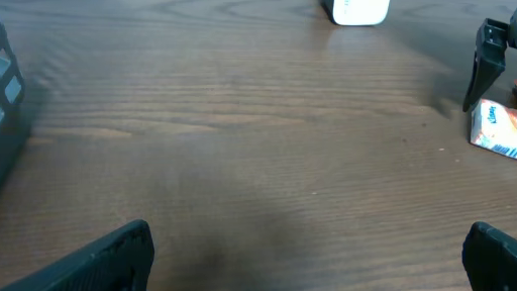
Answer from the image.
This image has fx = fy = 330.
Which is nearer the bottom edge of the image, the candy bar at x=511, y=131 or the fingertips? the fingertips
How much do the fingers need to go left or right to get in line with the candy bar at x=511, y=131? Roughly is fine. right by 8 inches
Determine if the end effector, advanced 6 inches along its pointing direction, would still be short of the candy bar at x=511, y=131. yep
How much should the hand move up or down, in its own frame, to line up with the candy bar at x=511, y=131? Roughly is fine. down by 3 inches
